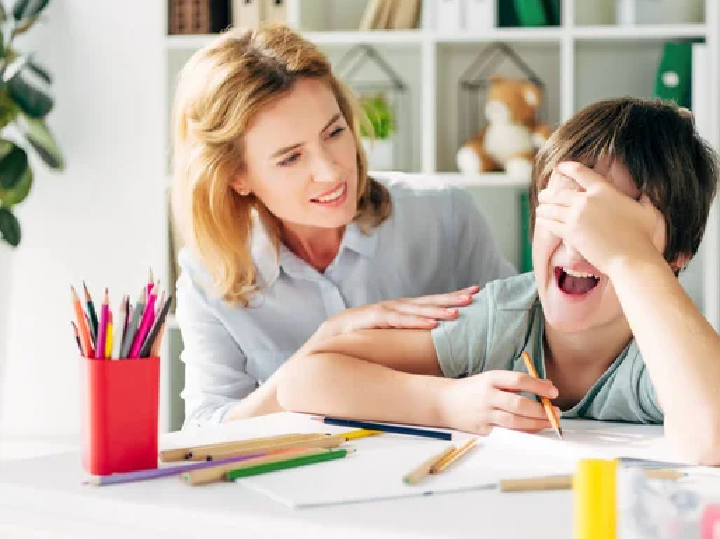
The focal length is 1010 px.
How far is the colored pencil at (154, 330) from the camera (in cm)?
91.1
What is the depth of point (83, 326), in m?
0.916
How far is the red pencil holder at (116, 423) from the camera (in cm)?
89.0
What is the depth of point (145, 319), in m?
0.910
